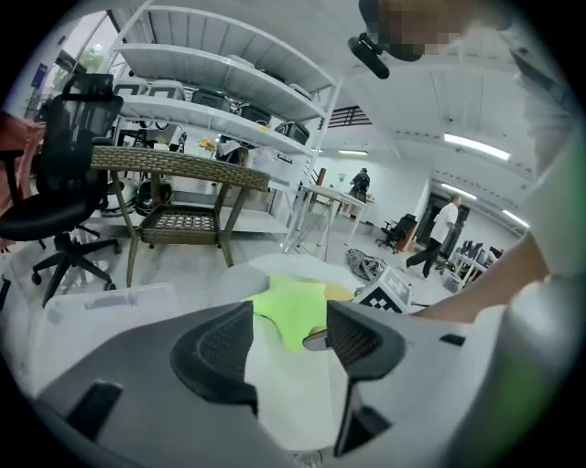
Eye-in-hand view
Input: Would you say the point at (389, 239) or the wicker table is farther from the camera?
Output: I'd go with the point at (389, 239).
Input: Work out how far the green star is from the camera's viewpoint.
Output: Estimated at 0.42 metres.
